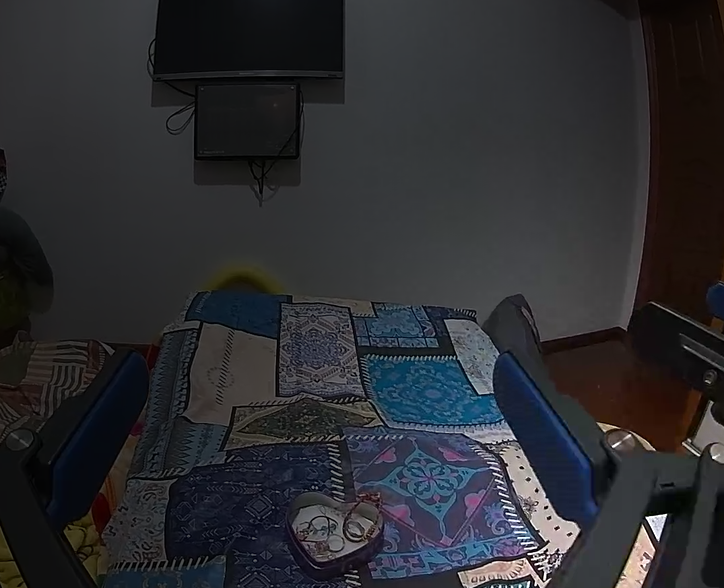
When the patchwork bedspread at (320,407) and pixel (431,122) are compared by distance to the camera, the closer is the patchwork bedspread at (320,407).
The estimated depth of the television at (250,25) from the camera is one hundred twenty-six centimetres.
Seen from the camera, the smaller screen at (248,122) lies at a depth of one hundred thirty-seven centimetres.
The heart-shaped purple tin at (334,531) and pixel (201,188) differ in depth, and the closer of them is the heart-shaped purple tin at (334,531).
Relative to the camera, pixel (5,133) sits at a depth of one hundred nineteen centimetres.
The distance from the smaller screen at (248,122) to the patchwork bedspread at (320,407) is one hundred twelve centimetres.
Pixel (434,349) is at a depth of ninety-four centimetres.
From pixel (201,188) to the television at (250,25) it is sixty-six centimetres.
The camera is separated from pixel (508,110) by one hundred sixty-three centimetres.
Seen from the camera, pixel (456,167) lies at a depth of one hundred sixty-six centimetres.
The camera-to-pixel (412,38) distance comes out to one hundred forty-six centimetres.
